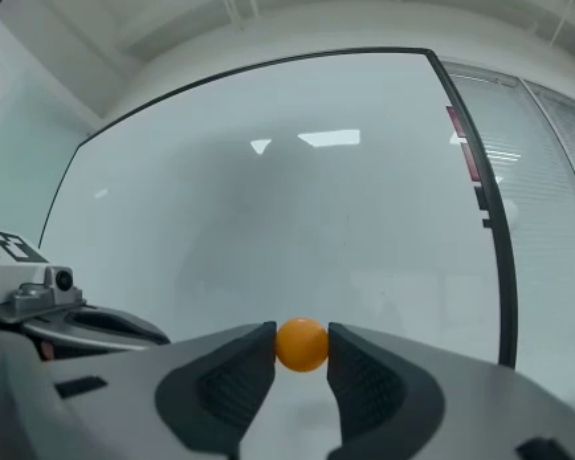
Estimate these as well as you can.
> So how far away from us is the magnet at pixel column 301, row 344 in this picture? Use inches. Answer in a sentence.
From where the picture was taken, the magnet at pixel column 301, row 344 is about 3.7 in away.
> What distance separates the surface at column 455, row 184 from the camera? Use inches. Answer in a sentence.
The estimated depth of the surface at column 455, row 184 from the camera is 6.6 in.
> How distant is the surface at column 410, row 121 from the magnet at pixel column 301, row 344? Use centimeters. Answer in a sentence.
distance from the magnet at pixel column 301, row 344 to the surface at column 410, row 121 is roughly 26.4 cm
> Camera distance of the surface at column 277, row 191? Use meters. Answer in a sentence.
Looking through the camera, the surface at column 277, row 191 is about 0.225 m away.
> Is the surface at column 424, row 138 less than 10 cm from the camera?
No
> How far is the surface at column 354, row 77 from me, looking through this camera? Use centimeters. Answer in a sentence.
From the lens, the surface at column 354, row 77 is about 25.1 cm away.
